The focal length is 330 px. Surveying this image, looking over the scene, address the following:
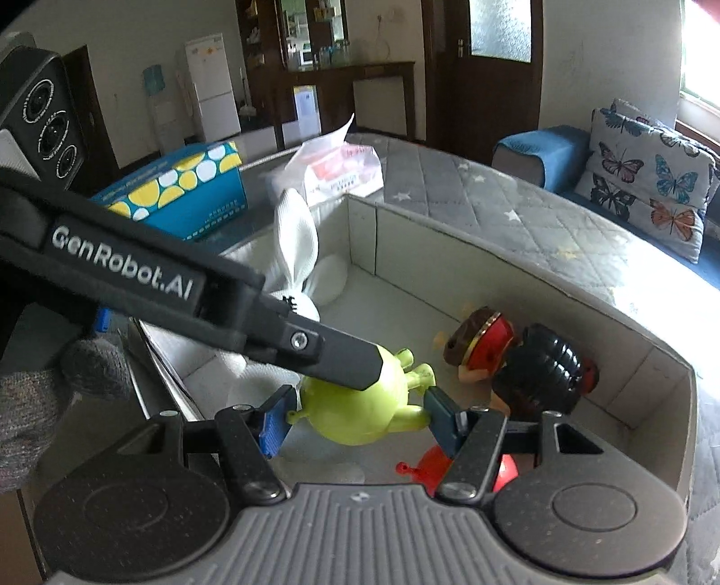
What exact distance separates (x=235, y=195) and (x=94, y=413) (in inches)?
11.79

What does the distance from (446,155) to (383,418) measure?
514 millimetres

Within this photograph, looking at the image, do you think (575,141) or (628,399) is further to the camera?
(575,141)

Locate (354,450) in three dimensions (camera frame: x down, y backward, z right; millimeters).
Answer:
(77, -175, -3)

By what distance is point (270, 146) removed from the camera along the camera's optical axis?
2895 mm

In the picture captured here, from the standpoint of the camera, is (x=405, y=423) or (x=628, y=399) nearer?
(x=405, y=423)

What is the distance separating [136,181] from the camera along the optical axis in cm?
31.7

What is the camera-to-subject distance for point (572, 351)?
0.152 m

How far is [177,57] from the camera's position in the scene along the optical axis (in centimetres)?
271.6

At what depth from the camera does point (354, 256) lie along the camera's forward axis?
0.289 meters

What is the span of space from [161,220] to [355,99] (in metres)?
2.726

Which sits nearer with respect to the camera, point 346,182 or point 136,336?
point 136,336

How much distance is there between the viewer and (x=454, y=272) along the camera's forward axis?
220mm

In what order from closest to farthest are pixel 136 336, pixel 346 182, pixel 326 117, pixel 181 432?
pixel 181 432
pixel 136 336
pixel 346 182
pixel 326 117

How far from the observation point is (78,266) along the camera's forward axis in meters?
0.049

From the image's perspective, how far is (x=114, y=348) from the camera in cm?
9.3

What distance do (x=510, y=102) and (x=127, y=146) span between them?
13.626ft

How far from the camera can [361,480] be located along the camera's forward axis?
0.532ft

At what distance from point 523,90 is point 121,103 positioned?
420.1 cm

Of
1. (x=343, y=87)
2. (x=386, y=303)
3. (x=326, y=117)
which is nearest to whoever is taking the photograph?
(x=386, y=303)

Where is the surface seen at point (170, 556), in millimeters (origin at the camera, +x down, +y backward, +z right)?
(37, -34, -29)

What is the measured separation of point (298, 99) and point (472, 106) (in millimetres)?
2575

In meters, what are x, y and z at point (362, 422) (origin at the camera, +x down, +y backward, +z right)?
(0.043, -0.126, 0.001)
